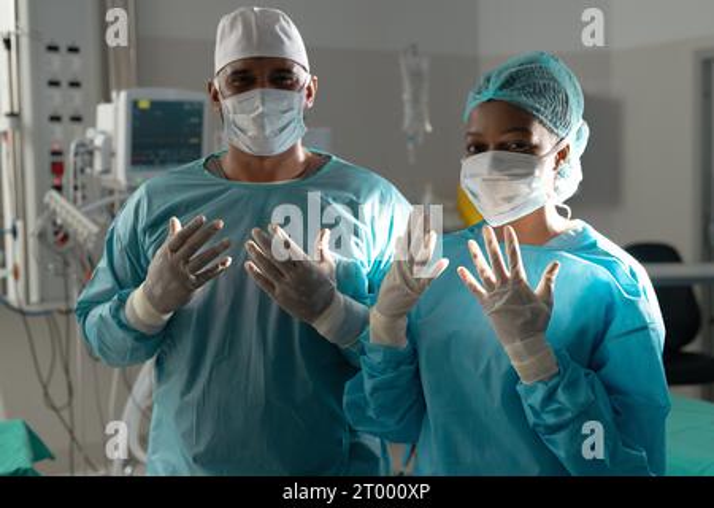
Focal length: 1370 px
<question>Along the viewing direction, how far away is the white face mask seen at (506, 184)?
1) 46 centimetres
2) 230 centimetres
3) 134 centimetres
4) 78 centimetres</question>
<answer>2</answer>
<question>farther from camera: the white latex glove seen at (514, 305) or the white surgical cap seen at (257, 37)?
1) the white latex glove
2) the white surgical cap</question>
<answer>2</answer>
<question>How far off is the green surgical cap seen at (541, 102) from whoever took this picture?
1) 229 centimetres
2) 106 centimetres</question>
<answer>1</answer>
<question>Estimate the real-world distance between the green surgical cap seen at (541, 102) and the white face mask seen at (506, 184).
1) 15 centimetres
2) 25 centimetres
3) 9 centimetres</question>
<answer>1</answer>
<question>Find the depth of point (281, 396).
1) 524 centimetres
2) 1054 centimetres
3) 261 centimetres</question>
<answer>3</answer>
